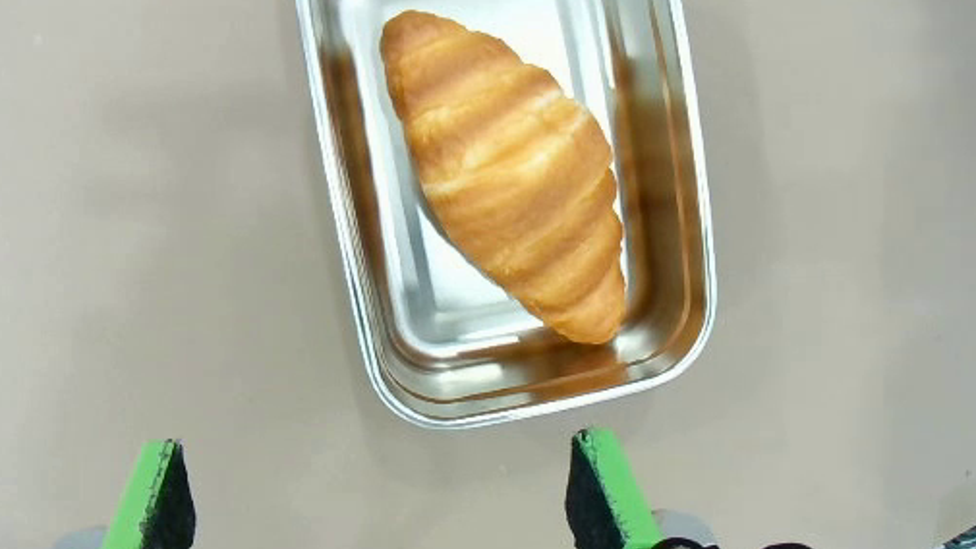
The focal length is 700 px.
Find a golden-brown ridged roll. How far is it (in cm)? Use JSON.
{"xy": [511, 157], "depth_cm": 24.9}
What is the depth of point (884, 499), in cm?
33.3
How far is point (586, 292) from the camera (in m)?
0.27
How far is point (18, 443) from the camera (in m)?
0.30
